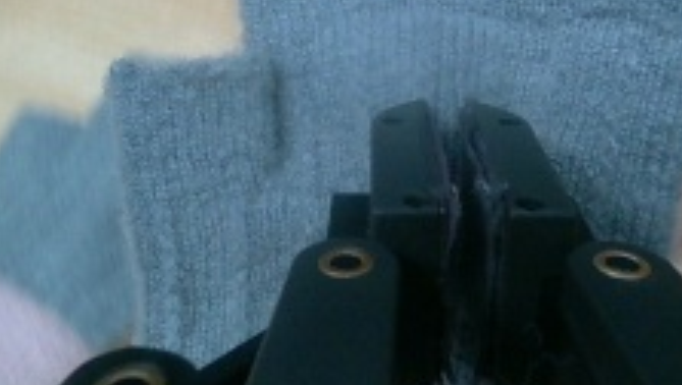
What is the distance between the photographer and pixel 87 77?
0.289 m

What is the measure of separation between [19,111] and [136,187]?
19.5cm

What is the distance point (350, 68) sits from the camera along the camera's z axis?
0.378 feet

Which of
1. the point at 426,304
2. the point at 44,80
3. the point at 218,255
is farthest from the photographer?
the point at 44,80

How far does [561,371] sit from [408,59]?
0.190 ft

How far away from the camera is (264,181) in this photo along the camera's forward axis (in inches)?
4.76

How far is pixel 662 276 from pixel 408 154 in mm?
34

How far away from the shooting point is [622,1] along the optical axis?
103mm

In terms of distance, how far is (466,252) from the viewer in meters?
0.088

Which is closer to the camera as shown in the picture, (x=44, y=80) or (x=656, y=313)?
(x=656, y=313)

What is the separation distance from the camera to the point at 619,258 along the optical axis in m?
0.071

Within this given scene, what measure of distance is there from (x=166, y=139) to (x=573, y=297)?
0.248 feet

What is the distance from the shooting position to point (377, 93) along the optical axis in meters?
0.114

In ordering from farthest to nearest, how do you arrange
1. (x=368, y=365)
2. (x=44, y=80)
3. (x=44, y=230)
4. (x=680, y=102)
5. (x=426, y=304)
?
(x=44, y=80)
(x=44, y=230)
(x=680, y=102)
(x=426, y=304)
(x=368, y=365)

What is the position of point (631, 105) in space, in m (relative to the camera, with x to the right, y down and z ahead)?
(0.048, -0.014, 0.107)

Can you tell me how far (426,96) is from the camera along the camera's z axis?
0.365 feet

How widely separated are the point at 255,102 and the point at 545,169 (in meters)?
0.054

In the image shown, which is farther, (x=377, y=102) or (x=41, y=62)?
(x=41, y=62)

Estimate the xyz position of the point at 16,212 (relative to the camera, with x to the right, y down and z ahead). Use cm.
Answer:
(-11.5, 0.6, 24.4)

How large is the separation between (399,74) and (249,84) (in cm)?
2.6

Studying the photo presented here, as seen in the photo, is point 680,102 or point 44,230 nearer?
point 680,102

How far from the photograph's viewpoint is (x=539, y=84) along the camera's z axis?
0.359 ft

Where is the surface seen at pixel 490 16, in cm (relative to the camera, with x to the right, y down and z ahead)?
(2.6, -3.0, 10.9)
